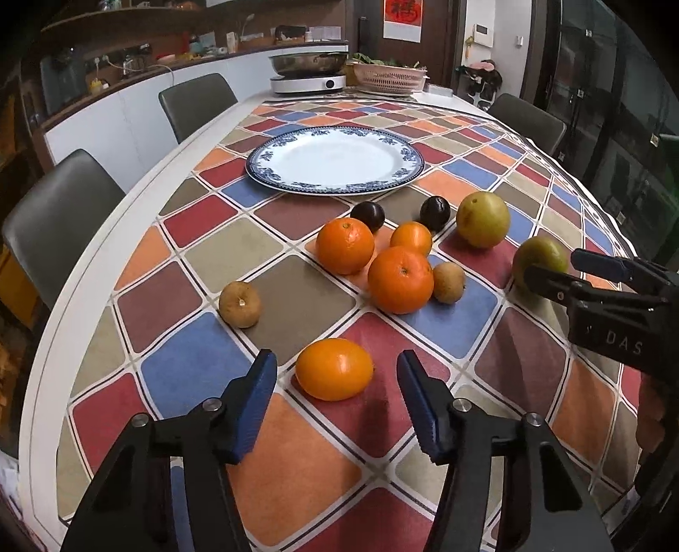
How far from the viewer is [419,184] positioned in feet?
0.871

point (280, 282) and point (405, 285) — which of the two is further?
point (280, 282)

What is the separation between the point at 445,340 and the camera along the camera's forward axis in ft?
0.491

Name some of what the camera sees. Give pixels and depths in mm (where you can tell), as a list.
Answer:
- empty blue-rimmed plate [335,159]: 297 mm
- pink basket [391,76]: 555 mm
- induction cooker [308,83]: 584 mm
- white-edged table [106,237]

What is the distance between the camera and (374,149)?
0.318 metres

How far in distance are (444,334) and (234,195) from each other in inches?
9.52

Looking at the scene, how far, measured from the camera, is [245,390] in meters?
0.084

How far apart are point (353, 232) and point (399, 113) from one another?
50.0 cm

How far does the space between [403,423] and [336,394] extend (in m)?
0.041

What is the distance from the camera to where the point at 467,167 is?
30.8 centimetres

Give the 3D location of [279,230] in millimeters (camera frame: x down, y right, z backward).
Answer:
(-49, -48, -214)

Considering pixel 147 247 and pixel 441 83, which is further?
pixel 441 83

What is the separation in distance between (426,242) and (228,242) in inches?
6.25

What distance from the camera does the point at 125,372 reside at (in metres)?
0.130

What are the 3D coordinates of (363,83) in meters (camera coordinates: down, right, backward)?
(-0.642, 0.082, -0.627)

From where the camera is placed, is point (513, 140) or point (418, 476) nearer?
point (418, 476)

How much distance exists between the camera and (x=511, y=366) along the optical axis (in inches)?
5.35

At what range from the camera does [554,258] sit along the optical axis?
0.442 feet
